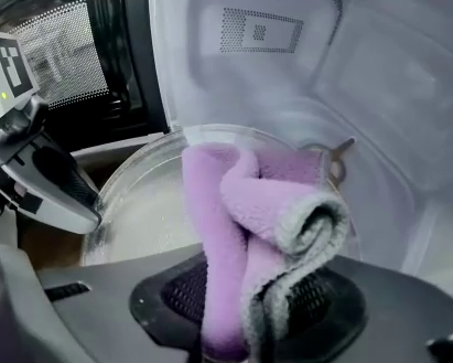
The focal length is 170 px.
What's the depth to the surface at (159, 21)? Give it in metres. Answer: 0.111 metres
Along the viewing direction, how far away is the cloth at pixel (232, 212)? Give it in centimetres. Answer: 7.8 centimetres
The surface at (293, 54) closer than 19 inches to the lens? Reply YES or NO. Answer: YES
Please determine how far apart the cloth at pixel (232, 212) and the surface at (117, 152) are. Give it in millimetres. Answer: 226 millimetres
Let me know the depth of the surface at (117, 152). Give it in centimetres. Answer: 22.6 centimetres
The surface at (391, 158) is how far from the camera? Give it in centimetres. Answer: 18.4 centimetres
